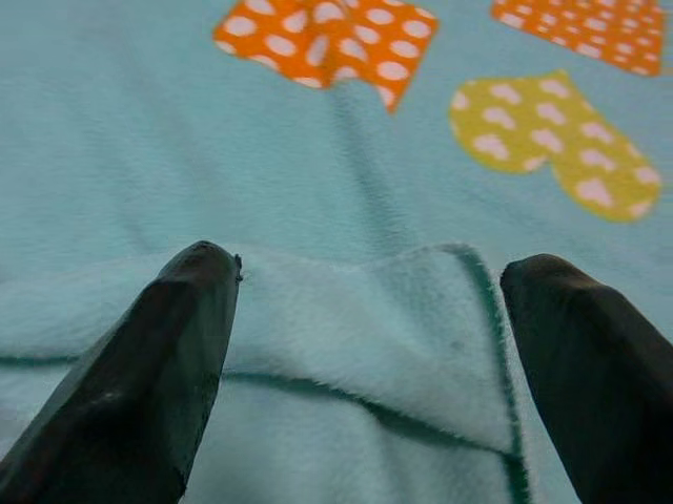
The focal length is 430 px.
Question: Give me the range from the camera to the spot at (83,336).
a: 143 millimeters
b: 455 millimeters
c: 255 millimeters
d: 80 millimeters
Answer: a

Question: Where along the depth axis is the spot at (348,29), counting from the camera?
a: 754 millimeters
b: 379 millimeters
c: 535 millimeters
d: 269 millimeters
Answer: d

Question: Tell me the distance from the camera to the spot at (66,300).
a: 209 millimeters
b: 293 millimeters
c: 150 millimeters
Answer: c

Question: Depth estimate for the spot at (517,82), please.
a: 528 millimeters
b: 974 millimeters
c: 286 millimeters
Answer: c

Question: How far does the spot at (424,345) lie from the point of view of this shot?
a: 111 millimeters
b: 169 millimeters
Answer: b

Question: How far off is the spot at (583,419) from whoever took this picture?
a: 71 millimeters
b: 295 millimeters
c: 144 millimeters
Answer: a

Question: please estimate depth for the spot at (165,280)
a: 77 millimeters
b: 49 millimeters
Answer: a

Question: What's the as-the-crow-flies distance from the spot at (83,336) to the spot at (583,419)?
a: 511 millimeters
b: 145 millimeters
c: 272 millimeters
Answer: b

